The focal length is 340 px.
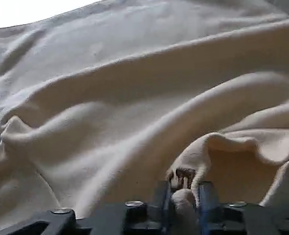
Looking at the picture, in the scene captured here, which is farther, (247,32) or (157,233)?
(247,32)

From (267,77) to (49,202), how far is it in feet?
0.539

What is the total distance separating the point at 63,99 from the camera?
25.9cm

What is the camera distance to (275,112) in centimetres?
19.0

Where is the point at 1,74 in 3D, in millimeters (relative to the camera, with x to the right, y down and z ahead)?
(-147, -43, 318)

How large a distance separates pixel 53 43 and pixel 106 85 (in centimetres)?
11.5

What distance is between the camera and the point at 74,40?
0.337 meters

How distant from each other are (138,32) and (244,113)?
0.532ft

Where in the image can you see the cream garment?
[165,71]

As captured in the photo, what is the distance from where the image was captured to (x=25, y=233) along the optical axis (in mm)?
86

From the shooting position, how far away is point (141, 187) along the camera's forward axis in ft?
0.589

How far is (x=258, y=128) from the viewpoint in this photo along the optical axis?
0.189 meters

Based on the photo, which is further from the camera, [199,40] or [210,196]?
[199,40]

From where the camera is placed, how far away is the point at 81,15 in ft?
1.231

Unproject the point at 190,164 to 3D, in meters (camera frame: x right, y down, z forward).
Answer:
(0.023, 0.024, 0.168)

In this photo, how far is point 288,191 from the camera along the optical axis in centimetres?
15.1

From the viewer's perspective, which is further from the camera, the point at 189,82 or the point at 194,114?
the point at 189,82

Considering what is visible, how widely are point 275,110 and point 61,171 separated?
0.140m
